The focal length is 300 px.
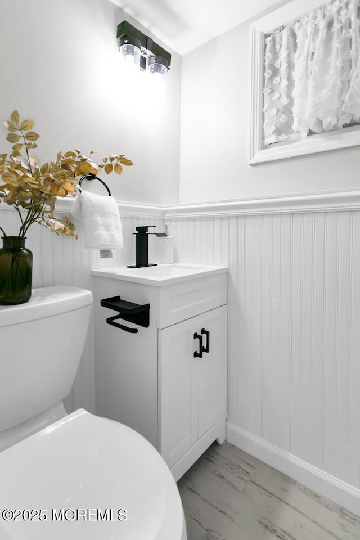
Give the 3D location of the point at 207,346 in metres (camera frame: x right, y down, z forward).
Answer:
(0.11, 0.31, 1.21)

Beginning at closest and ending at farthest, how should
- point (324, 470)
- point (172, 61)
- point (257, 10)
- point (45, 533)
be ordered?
point (45, 533) < point (324, 470) < point (257, 10) < point (172, 61)

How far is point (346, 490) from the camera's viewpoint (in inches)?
43.1

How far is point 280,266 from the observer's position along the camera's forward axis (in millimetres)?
1232

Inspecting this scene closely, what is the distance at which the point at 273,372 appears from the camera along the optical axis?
4.20 ft

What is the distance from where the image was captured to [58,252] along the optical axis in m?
1.17

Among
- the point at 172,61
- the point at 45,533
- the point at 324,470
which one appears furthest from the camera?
the point at 172,61

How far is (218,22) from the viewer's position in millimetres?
1472

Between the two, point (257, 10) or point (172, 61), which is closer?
point (257, 10)

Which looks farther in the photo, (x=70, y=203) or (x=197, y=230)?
(x=197, y=230)

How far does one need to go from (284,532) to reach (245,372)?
21.8 inches

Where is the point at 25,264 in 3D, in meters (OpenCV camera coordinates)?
(-0.46, -0.02, 0.88)

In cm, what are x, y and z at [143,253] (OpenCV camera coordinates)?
(-18, -8, 143)

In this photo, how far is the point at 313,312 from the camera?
1162 millimetres

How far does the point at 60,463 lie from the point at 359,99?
1.49 m

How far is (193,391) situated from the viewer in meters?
1.21

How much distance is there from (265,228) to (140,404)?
869mm

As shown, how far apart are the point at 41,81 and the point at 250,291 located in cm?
119

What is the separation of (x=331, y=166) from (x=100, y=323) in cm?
116

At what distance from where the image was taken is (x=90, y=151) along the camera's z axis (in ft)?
4.26

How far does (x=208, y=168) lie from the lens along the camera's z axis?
1604 mm

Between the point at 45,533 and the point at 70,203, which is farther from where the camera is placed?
the point at 70,203

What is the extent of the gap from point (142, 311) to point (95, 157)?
0.74 meters
